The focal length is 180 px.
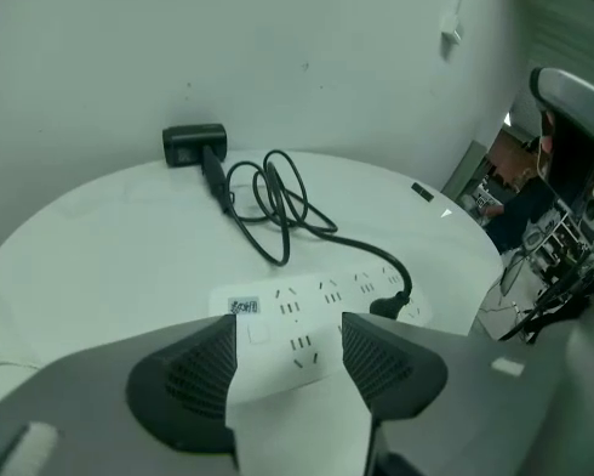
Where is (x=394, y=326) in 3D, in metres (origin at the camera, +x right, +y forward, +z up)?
(0.043, 0.072, -0.039)

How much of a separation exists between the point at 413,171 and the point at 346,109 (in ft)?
2.07

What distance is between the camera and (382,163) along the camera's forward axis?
68.0cm

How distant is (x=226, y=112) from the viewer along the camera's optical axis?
12.82 inches

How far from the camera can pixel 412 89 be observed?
459 mm

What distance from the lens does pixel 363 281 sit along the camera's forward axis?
7.73 inches

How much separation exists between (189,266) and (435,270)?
36.2 centimetres

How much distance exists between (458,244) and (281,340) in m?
0.45

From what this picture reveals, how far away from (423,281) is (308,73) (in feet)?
1.58

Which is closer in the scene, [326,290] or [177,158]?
[326,290]

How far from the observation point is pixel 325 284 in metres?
0.18

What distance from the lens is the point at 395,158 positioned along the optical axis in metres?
0.70

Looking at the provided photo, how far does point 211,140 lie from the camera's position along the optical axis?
0.970ft

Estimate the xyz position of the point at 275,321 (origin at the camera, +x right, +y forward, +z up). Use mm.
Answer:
(-18, 150, -71)

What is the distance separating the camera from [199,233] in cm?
21.2

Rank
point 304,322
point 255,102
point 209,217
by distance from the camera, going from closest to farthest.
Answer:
1. point 304,322
2. point 209,217
3. point 255,102

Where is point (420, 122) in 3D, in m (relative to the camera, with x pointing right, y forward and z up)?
(0.517, 0.592, 0.473)

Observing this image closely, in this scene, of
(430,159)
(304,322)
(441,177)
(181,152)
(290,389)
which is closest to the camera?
(290,389)

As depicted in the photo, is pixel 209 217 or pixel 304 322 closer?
pixel 304 322

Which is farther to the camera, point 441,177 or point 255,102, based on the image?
point 441,177

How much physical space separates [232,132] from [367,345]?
44.9 cm

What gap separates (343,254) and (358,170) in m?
0.34

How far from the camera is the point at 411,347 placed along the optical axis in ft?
0.17
